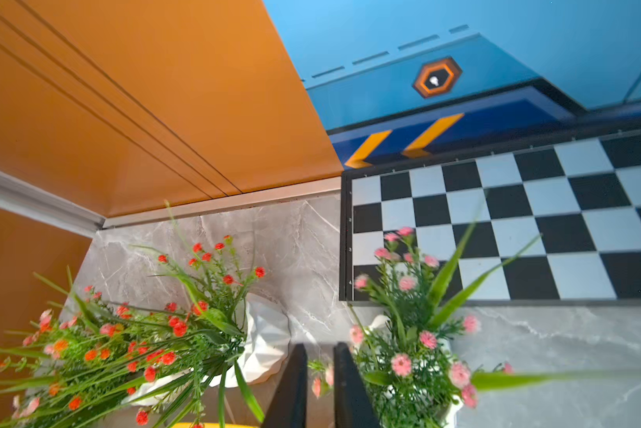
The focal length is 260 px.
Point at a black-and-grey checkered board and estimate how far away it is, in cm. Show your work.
Location: (597, 192)
Endpoints: (520, 150), (523, 300)
Apparent size = sqrt((523 - 520)**2 + (300 - 150)**2) = 150 px
True size ~ 14.5 cm
Distance from the camera = focal length * true size / apparent size = 260 * 14.5 / 150 = 25.1 cm
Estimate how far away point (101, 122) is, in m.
0.350
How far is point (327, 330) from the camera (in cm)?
31.3
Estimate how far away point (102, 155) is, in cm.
41.3
